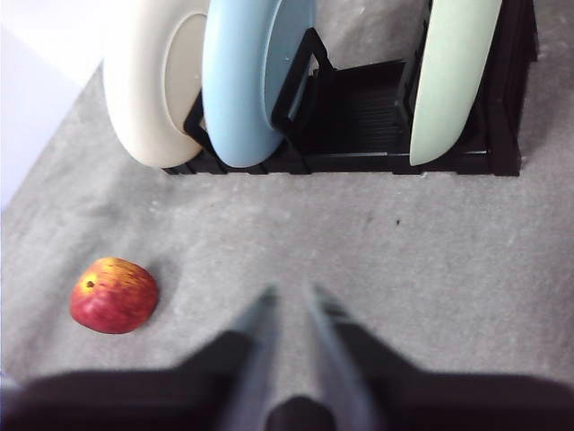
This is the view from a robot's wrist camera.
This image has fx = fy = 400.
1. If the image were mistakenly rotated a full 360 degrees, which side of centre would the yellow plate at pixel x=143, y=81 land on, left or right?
left
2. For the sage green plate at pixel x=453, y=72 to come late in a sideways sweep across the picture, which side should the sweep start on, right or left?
left
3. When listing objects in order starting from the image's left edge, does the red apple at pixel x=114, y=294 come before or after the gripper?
before
